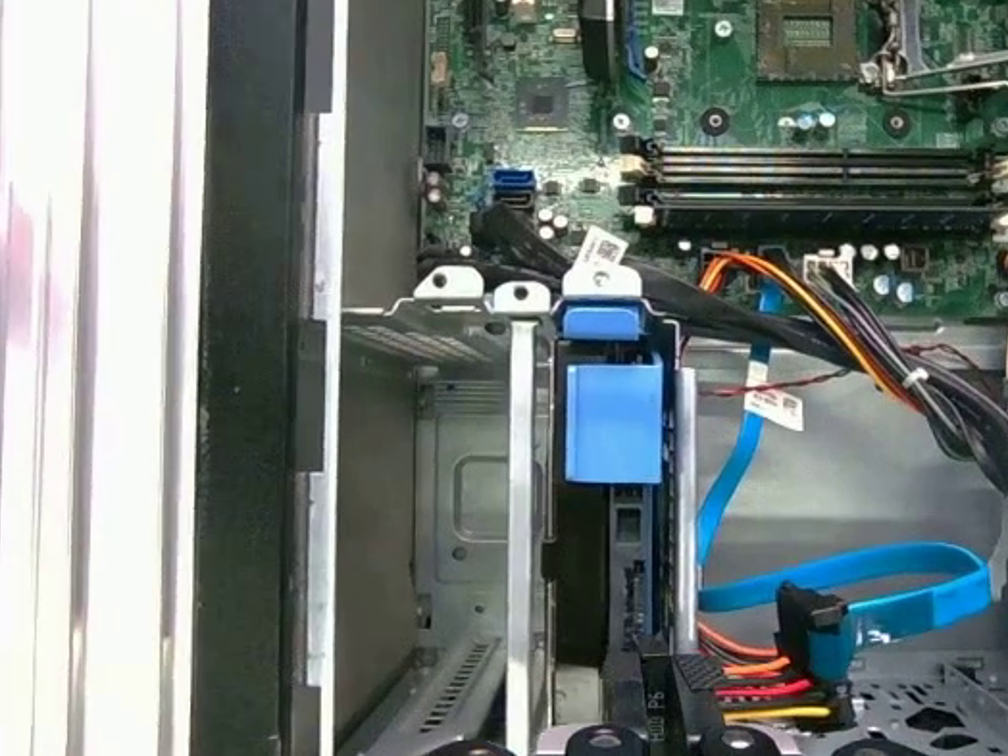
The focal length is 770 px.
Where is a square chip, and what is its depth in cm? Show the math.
Location: (808, 22)
Edge pixels: (758, 33), (856, 33)
Span in pixels = 856 − 758 = 98 px
Physical span ≈ 4.0 cm
Depth = focal length × physical span / span in pixels = 770 × 4.0 / 98 = 31.4 cm
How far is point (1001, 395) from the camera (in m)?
0.31
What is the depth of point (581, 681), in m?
0.17
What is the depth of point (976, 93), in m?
0.31
